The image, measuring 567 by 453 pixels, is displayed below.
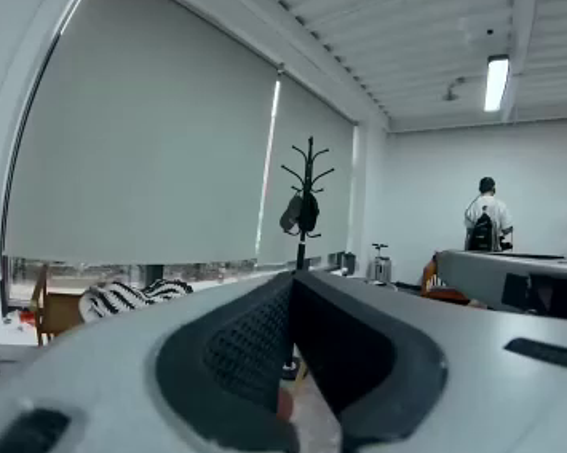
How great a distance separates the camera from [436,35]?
5.276 ft

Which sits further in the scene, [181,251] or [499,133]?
[499,133]

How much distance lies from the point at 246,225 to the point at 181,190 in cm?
65.4

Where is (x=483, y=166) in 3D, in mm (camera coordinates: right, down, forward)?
(3212, -784, 3126)

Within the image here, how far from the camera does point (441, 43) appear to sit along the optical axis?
1.704 m

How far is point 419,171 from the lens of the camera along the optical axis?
372.2 cm

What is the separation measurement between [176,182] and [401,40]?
2.482 meters

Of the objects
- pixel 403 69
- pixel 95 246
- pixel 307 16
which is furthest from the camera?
pixel 403 69

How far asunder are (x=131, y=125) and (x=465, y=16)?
111.26 inches

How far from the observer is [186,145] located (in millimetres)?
1513

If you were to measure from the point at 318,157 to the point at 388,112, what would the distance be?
6.280ft

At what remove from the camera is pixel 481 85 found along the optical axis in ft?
7.279

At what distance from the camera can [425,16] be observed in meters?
1.405

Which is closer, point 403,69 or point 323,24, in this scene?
point 323,24

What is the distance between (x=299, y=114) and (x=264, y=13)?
108.0 cm

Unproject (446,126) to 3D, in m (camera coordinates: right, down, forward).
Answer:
(2.731, -1.525, 3.288)

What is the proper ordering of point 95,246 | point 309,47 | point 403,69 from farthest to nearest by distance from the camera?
point 403,69
point 309,47
point 95,246

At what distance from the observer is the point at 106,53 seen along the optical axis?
98.3 centimetres

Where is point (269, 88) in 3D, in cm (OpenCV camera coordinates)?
(-14.2, -126.0, 197.1)

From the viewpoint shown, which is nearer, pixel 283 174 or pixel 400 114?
pixel 283 174

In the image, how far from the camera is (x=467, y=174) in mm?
3286

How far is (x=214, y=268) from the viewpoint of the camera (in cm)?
197.5

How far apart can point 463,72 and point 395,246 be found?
2865 mm
